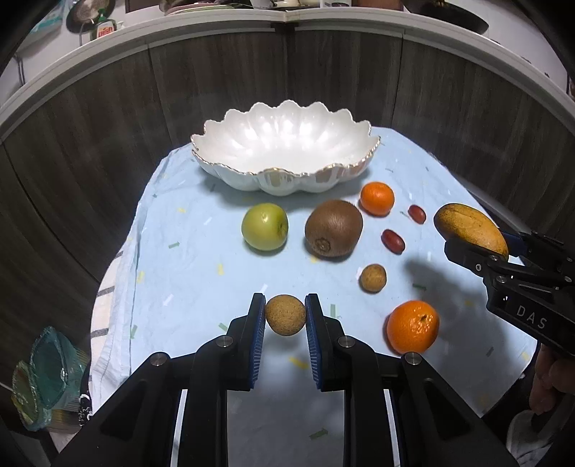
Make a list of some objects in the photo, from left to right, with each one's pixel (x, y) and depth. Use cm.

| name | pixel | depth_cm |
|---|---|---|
| white scalloped bowl | [288, 148] | 37.6 |
| brown kiwi | [334, 228] | 19.6 |
| red date | [391, 240] | 22.2 |
| red date | [416, 212] | 25.1 |

